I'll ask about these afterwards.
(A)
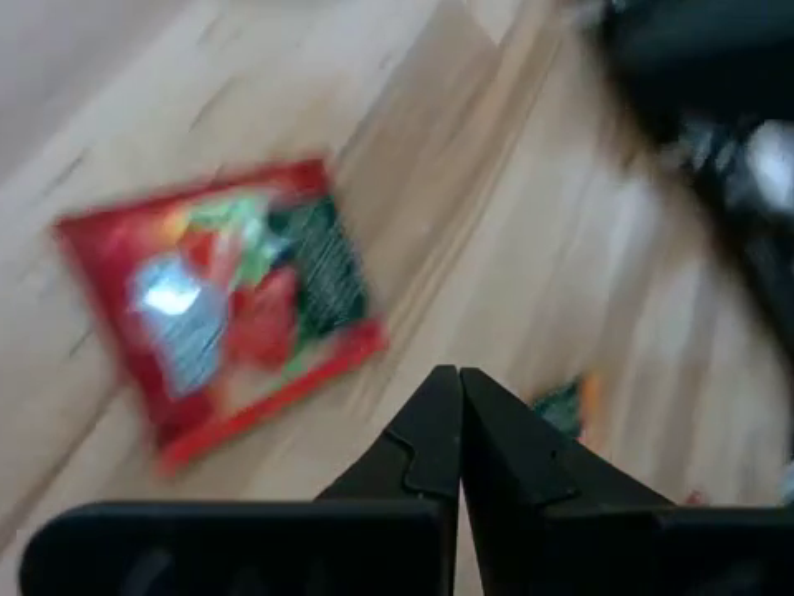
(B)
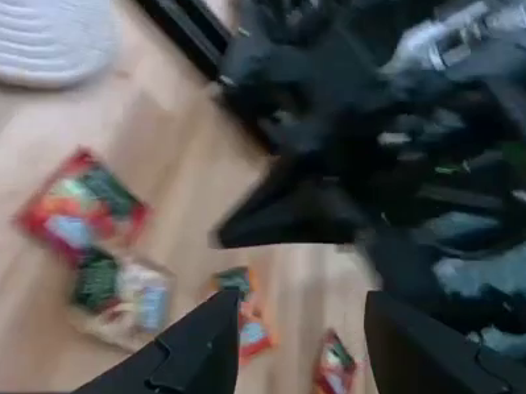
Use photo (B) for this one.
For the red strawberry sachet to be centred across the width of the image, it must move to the right.
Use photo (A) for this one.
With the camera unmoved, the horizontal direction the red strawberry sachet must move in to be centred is right.
